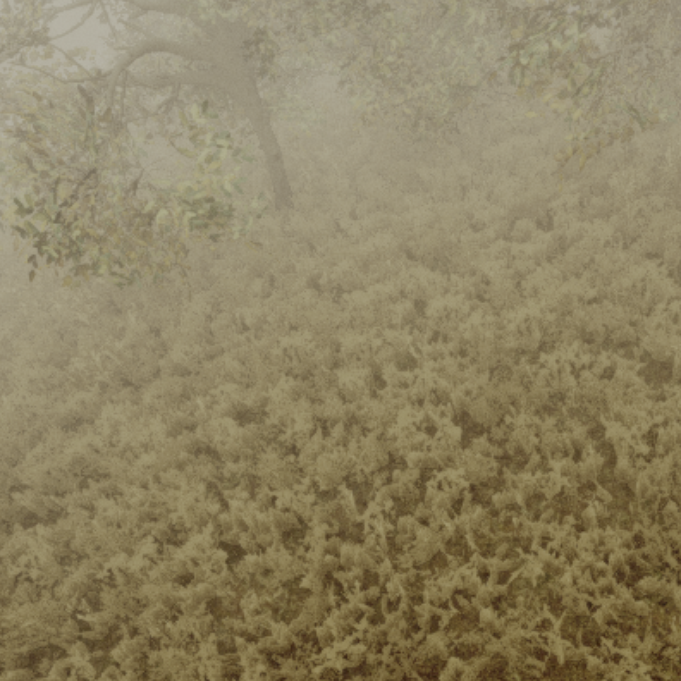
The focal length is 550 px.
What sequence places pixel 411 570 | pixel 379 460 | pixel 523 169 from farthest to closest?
pixel 523 169
pixel 379 460
pixel 411 570

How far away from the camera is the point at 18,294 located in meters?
11.9

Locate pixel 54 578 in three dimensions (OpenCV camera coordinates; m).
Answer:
(-3.36, 2.85, 6.72)

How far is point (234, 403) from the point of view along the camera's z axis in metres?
8.08

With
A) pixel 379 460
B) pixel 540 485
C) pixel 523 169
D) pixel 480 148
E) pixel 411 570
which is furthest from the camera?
pixel 480 148

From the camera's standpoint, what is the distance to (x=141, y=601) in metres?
6.27

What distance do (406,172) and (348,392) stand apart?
591cm

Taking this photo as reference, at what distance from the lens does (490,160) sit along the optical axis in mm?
11356

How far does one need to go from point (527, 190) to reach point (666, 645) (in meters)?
8.05

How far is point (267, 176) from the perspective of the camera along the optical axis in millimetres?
13177

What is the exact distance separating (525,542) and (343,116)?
12331 millimetres

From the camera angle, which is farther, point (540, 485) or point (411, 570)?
point (540, 485)

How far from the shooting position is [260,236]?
11.5m

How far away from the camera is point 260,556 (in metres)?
5.94

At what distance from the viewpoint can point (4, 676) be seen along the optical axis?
5.83m

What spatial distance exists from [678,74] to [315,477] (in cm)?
1063

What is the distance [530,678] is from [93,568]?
5.07 metres

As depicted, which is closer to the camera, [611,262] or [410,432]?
[410,432]

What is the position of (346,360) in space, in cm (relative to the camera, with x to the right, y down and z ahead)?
(12, 31, 794)

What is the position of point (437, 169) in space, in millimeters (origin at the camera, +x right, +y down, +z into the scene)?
(1931, -3266, 10794)

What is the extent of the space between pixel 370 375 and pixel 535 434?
7.78ft

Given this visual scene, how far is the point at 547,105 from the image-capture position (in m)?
11.8

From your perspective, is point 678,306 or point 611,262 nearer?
point 678,306
